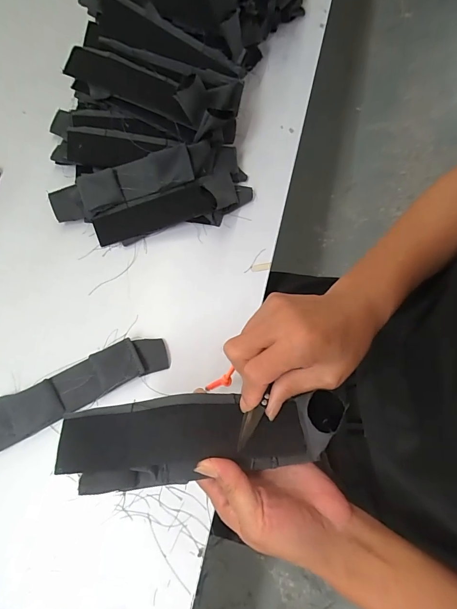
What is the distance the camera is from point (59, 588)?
0.31 metres

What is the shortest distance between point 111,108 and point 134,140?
55 mm

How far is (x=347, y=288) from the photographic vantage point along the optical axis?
27.4cm

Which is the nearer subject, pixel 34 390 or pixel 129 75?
pixel 34 390

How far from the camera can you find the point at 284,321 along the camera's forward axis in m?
0.23

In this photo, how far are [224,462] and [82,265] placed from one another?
331 mm

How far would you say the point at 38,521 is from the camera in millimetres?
328

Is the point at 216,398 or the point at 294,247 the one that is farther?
the point at 294,247

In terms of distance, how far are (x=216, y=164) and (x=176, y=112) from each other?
0.279 feet

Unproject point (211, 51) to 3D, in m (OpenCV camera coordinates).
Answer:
(-0.025, -0.327, 0.431)

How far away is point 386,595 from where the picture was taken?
0.22 meters

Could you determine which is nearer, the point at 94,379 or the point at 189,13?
the point at 94,379

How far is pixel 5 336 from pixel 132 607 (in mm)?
323

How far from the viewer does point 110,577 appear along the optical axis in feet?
1.04

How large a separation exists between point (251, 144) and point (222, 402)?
42.0cm

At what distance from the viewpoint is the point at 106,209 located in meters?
0.43

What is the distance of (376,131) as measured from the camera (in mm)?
1622

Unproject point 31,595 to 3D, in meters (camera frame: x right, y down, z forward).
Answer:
(-0.191, 0.280, 0.305)

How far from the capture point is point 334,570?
0.22 m

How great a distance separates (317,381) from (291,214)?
3.934ft

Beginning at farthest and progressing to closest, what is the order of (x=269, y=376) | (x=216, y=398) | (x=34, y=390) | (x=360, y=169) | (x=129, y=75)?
(x=360, y=169)
(x=129, y=75)
(x=34, y=390)
(x=216, y=398)
(x=269, y=376)

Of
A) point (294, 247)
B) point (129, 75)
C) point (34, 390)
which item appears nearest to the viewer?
point (34, 390)

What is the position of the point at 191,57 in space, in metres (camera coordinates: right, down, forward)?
(-0.050, -0.316, 0.423)
